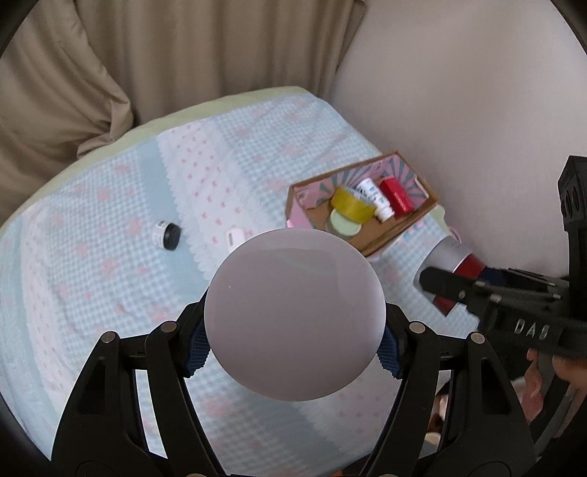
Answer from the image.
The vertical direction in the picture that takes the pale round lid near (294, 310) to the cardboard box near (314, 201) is up.
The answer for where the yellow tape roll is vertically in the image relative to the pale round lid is up.
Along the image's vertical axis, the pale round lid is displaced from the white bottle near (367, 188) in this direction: down.
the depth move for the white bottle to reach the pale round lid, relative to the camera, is closer
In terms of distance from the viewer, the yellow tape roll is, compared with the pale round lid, farther.
